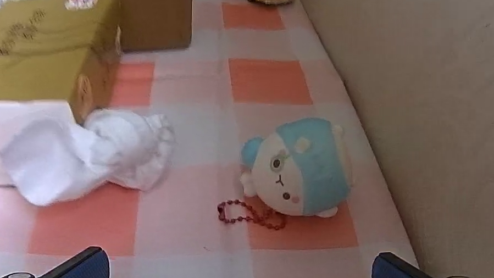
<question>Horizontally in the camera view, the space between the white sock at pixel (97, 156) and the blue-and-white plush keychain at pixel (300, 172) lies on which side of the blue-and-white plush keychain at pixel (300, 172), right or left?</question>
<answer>left</answer>
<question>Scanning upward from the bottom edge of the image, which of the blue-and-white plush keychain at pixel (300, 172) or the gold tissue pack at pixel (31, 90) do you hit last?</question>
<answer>the gold tissue pack</answer>
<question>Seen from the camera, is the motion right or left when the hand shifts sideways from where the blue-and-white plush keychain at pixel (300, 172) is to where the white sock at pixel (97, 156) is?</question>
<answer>left</answer>
